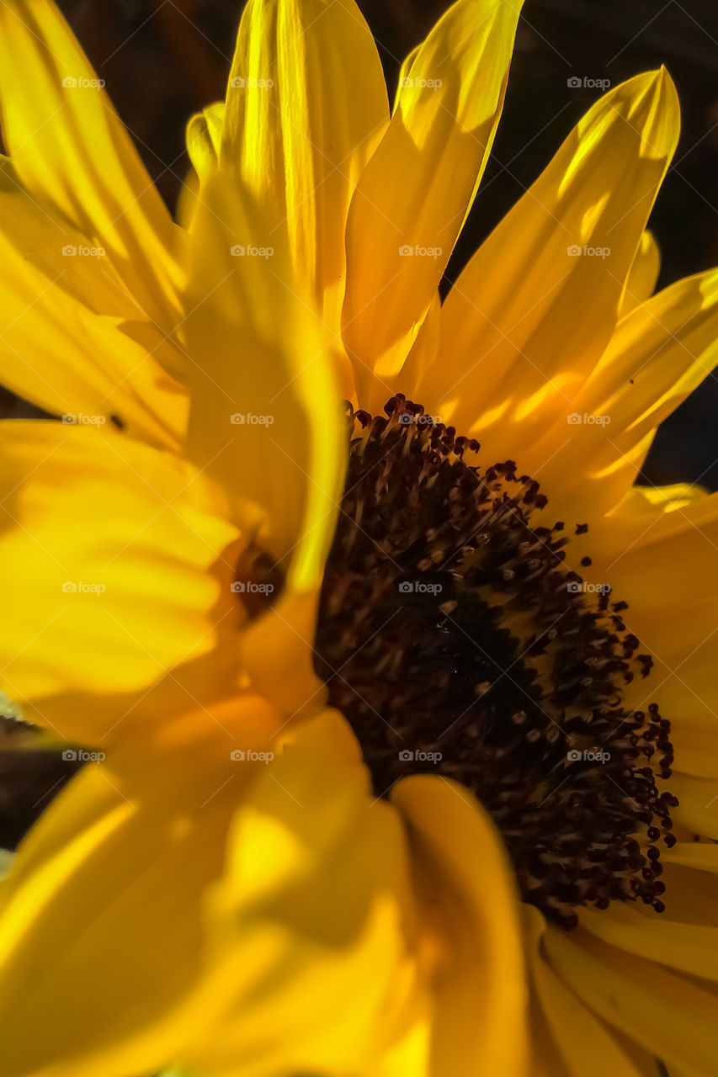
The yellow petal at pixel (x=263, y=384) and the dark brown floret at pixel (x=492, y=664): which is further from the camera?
The dark brown floret
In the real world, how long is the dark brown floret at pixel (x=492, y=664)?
56 mm
